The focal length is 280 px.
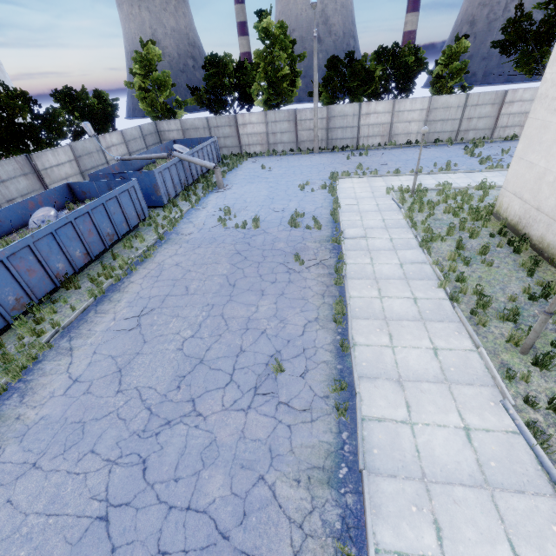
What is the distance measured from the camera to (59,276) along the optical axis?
10.7 metres

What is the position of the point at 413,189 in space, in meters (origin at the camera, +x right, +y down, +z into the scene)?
(7.47, -4.84, 15.27)

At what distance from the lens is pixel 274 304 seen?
9031 mm

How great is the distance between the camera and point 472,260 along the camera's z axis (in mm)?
10078

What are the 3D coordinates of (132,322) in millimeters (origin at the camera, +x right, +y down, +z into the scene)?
(-4633, 1425, 8852)

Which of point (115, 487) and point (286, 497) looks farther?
point (115, 487)

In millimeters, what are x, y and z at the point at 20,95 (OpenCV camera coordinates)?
(-15940, -11316, 17203)

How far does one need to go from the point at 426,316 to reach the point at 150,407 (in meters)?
7.64

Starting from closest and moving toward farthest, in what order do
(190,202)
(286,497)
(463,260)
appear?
1. (286,497)
2. (463,260)
3. (190,202)

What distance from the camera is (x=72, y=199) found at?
1600cm

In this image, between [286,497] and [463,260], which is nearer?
[286,497]

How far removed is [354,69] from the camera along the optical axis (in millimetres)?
25891

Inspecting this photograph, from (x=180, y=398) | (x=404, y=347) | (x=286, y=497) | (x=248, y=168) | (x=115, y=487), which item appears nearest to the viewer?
(x=286, y=497)

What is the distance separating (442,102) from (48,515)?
32.6m

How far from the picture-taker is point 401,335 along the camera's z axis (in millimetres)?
7508

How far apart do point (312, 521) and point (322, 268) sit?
24.4 ft

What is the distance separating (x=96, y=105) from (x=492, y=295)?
105 feet

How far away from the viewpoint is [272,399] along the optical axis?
6332 mm

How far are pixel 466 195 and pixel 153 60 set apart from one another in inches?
1179

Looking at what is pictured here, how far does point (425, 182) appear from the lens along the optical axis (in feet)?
56.9

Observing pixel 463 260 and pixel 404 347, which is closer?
pixel 404 347

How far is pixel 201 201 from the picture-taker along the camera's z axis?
59.4 feet

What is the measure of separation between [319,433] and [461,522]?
251 cm
